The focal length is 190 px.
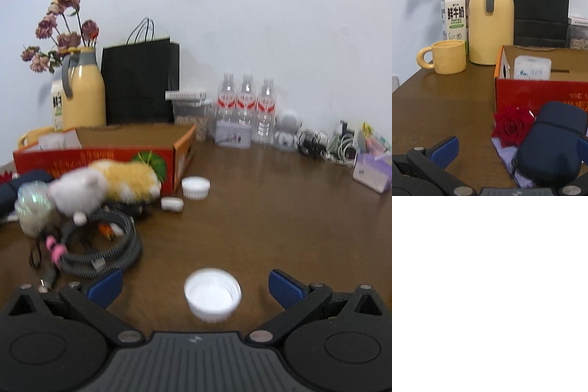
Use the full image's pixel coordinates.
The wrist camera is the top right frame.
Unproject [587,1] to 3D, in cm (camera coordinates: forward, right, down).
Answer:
(60.3, 38.4, -39.8)

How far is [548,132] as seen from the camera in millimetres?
206

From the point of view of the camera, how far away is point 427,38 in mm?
797

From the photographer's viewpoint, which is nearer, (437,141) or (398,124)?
(437,141)

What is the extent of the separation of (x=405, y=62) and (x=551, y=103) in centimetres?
83.4

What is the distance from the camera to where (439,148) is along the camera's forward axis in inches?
4.53

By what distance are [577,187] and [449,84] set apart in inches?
16.02

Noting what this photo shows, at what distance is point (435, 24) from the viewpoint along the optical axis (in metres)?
0.761

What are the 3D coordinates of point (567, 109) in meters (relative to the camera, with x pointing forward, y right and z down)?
(0.246, 0.109, 0.016)

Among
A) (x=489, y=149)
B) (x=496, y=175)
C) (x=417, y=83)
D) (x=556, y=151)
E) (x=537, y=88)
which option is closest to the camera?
(x=556, y=151)

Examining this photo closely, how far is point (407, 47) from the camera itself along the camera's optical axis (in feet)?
2.738

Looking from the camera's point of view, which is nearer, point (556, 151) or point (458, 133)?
point (556, 151)

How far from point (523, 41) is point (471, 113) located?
407 mm

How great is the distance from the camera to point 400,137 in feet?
0.883

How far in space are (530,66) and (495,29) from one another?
237 millimetres

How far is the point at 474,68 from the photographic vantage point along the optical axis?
1.720 ft

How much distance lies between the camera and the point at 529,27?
1.974 feet
